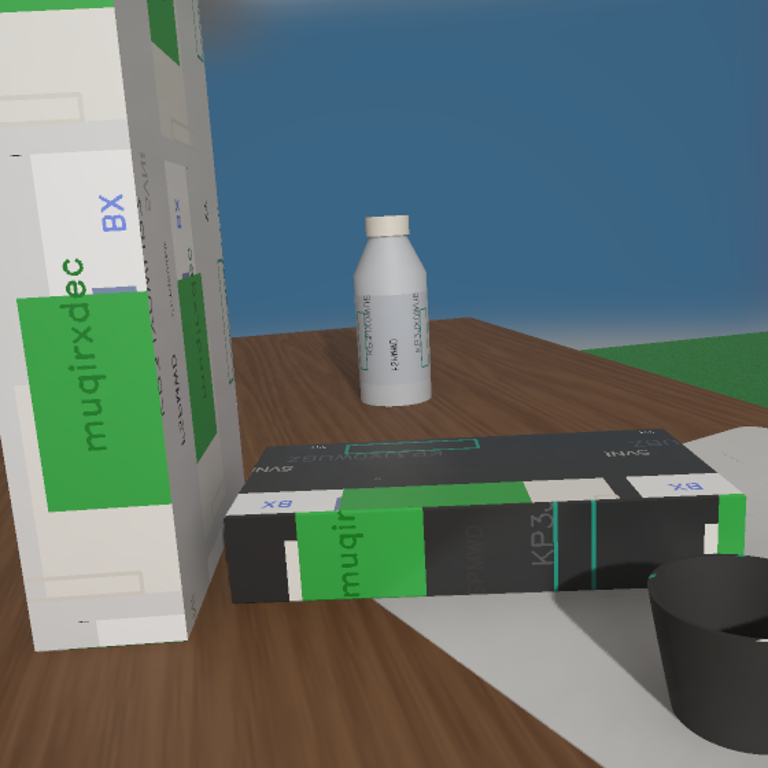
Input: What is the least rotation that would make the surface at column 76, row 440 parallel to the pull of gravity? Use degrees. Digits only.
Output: 0
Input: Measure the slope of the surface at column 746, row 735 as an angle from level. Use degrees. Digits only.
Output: 79
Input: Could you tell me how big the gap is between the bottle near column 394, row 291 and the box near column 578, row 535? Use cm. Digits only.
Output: 19.9
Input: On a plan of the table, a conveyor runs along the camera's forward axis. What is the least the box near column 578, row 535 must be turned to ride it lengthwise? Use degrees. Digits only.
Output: 88
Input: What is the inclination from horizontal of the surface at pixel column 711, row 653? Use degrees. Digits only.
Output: 80
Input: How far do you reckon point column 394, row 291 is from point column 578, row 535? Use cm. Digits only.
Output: 29.5
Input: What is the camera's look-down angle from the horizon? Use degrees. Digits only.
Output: 12
